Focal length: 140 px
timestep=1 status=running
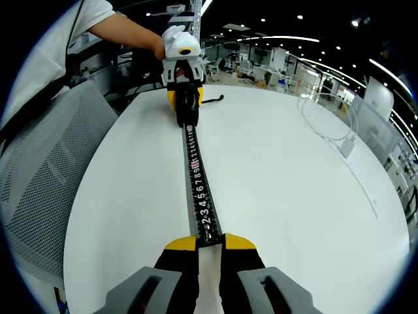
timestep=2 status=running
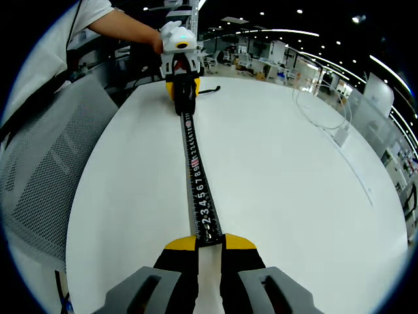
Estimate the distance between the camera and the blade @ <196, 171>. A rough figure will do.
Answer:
17 cm
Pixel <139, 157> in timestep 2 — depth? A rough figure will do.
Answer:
19 cm
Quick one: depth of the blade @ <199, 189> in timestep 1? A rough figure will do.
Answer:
15 cm
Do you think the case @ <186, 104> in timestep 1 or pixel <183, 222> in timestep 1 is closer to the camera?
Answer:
Pixel <183, 222> in timestep 1
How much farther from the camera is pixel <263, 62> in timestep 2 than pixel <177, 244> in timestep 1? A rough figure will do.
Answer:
334 cm
